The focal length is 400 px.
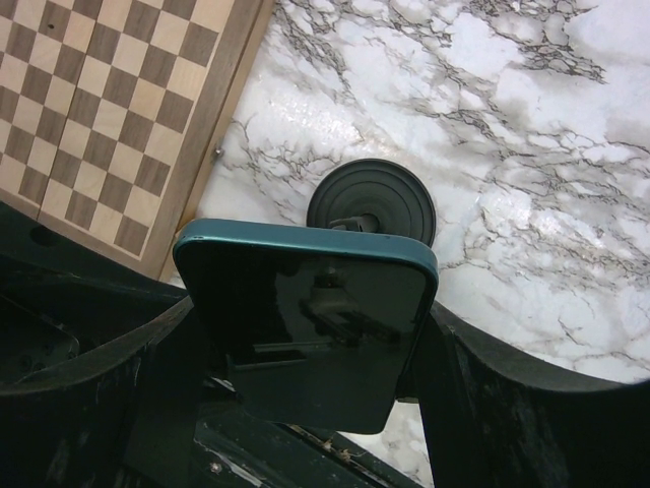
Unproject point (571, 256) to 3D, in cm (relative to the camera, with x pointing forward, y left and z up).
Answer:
(32.6, -20.1, -0.9)

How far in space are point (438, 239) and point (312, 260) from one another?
0.261m

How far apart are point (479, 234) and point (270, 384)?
0.246m

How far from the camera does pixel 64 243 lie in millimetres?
146

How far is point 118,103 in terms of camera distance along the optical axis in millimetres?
366

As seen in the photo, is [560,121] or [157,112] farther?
[157,112]

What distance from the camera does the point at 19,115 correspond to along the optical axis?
1.275 feet

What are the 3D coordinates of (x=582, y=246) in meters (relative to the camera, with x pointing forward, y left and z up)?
(0.323, -0.209, 0.000)

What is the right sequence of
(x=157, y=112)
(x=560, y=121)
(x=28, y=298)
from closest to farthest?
(x=28, y=298)
(x=560, y=121)
(x=157, y=112)

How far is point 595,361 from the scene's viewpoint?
0.330 metres

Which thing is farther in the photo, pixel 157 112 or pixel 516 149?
pixel 157 112

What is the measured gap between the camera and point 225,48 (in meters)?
0.341

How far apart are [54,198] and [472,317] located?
41.4 centimetres

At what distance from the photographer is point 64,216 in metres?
0.390

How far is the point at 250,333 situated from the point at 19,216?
0.092 m

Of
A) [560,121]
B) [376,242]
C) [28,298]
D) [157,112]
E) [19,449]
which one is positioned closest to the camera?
[19,449]

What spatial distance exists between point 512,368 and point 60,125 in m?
0.446

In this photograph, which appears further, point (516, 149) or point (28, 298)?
point (516, 149)

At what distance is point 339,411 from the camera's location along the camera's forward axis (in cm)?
16.3

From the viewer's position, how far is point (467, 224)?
13.37 inches

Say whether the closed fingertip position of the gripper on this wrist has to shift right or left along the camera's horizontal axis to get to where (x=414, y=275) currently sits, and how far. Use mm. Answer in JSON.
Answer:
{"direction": "right", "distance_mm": 29}

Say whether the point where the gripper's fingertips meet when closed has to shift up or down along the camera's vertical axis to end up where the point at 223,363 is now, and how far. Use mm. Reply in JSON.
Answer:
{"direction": "down", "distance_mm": 24}

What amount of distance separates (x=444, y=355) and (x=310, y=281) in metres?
0.040

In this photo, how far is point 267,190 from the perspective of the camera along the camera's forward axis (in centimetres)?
37.2

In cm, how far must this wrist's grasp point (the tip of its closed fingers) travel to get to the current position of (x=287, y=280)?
3.9

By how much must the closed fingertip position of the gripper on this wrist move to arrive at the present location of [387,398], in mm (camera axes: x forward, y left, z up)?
(1, -29, -38)

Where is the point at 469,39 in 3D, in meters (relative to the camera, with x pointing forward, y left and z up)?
(0.325, -0.117, 0.170)
